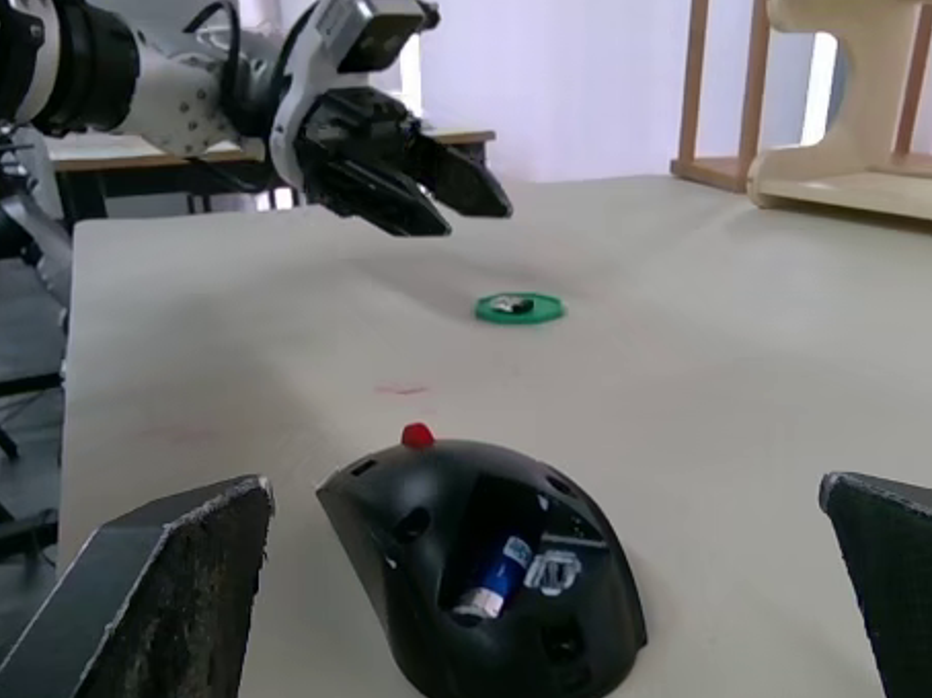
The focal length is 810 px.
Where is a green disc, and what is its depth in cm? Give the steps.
Pixel: (514, 306)
Endpoints: (477, 307), (563, 307)
Size in the image = 563 - 477 = 86 px
Physical size: about 4.8 cm
Depth = focal length * physical size / size in the image = 810 * 4.8 / 86 = 45.2 cm
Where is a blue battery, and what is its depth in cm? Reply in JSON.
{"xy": [503, 569], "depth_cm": 18.3}
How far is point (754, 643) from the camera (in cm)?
19.7
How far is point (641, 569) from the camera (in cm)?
22.5
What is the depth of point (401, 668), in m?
0.187
